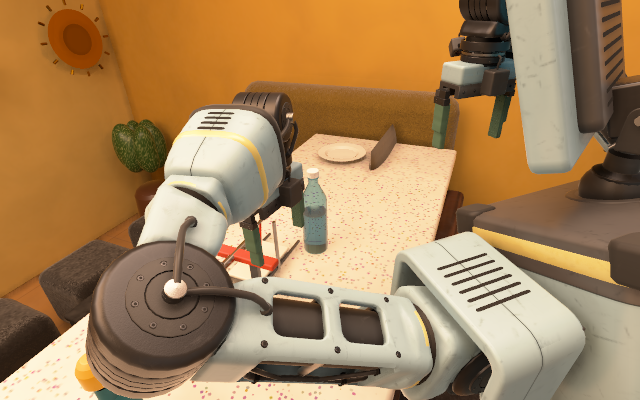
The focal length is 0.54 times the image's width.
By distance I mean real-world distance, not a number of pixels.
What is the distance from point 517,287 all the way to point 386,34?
168.6 centimetres

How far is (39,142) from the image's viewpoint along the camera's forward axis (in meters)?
2.21

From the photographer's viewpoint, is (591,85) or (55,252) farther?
(55,252)

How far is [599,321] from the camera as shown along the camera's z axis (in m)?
0.34

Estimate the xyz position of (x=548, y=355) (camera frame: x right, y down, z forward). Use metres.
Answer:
(0.205, 0.139, 0.318)

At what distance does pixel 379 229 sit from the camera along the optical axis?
3.645 feet

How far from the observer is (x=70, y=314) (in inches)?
58.23

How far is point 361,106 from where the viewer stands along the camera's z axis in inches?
68.79

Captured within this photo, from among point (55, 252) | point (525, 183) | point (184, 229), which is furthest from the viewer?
point (55, 252)

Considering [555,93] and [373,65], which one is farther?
[373,65]

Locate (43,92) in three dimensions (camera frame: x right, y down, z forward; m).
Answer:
(-1.700, -0.661, 2.185)

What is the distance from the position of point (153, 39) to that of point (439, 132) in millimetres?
2408

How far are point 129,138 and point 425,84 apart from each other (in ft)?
6.41

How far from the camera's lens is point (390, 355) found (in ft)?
1.04

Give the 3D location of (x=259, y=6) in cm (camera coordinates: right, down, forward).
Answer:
(-33.5, -107.1, 196.7)

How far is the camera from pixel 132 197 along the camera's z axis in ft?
9.56

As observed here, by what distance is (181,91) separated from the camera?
8.120 ft

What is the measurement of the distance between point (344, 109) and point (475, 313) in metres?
1.55

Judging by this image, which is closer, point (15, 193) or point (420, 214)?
point (420, 214)

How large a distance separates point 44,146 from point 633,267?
2.82m

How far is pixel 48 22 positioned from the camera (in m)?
2.14

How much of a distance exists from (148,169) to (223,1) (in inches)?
49.57

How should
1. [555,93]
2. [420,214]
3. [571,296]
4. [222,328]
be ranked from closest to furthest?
1. [222,328]
2. [555,93]
3. [571,296]
4. [420,214]
